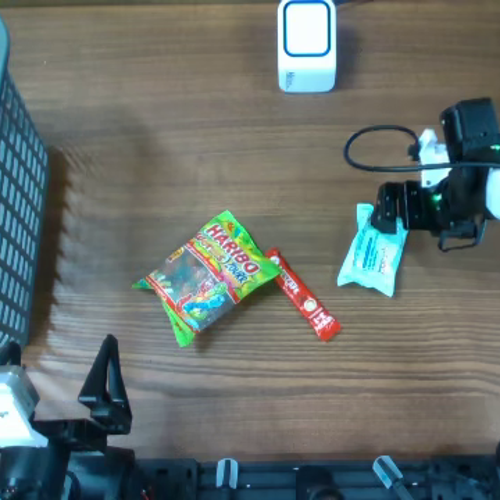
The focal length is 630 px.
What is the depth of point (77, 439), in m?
0.537
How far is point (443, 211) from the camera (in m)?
0.786
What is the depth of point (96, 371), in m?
0.557
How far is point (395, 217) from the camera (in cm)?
82.5
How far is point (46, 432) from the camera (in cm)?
52.6
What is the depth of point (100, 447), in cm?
56.0
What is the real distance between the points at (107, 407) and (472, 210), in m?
0.465
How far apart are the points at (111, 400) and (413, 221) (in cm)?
44.1
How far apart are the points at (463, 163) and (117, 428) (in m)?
0.435
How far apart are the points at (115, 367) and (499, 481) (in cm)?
43.4
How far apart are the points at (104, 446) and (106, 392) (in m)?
0.061
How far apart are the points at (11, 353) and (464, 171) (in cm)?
48.9
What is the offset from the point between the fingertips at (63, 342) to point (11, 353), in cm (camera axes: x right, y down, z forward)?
-4.8, 1.0, -0.3
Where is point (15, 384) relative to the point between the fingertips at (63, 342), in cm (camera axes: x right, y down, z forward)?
-4.6, 4.0, 0.2
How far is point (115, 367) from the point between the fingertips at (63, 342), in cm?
6.2
